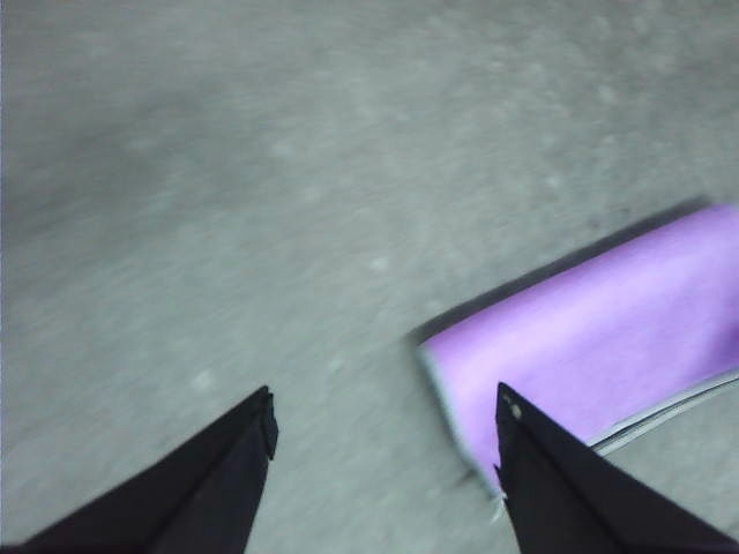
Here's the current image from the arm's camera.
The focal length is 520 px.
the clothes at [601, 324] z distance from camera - 0.34 metres
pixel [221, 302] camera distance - 0.31 metres
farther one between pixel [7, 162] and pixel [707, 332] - Pixel [707, 332]
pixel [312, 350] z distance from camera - 0.32 metres
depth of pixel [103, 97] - 0.29 metres
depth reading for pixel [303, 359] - 0.32 metres
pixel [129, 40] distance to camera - 0.29 metres
